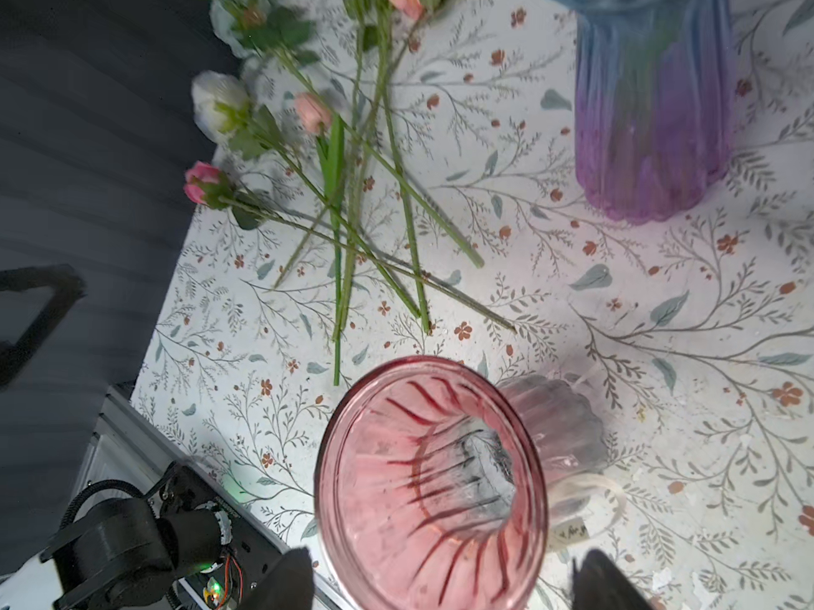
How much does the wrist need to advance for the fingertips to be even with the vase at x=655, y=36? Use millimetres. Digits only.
152
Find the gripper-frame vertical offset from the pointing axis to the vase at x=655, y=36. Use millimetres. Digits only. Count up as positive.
114
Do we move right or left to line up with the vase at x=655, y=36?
right
